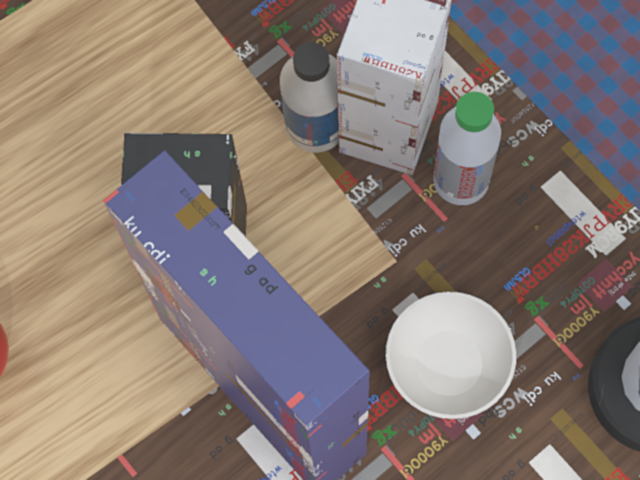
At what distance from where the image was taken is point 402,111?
3.946ft

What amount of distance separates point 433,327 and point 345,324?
7.6cm

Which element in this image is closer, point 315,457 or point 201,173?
point 315,457

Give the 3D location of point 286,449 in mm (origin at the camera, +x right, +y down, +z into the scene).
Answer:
(-26, 165, 1173)

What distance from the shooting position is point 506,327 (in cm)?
124.8

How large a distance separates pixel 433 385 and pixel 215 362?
214mm

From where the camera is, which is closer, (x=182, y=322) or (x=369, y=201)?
(x=182, y=322)

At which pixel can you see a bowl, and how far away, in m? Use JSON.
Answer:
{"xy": [451, 355], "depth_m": 1.273}

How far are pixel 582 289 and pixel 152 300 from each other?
1.224 ft

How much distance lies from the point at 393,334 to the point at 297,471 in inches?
5.48

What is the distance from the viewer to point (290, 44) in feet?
4.503

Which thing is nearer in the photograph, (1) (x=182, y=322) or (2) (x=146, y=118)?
(1) (x=182, y=322)

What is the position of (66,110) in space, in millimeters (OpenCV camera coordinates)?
(-231, -118, 1356)

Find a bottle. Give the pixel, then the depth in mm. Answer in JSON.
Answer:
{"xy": [467, 149], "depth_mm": 1206}

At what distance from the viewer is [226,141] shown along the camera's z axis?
3.808 feet

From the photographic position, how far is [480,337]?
1273mm

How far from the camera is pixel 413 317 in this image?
1.264 metres

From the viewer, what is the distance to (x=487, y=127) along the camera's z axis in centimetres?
119.2

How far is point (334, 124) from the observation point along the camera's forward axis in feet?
4.239
